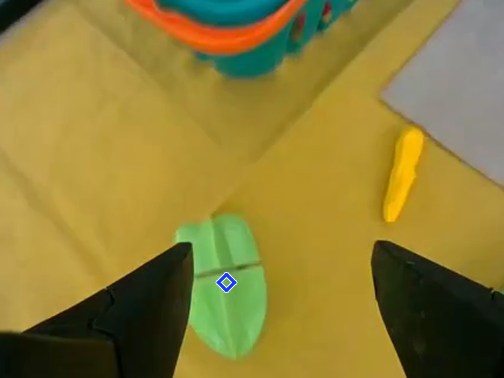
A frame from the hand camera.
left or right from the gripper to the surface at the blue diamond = left
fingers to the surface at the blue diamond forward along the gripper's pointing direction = 3.1 inches
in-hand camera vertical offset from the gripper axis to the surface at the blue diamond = down by 2.3 inches
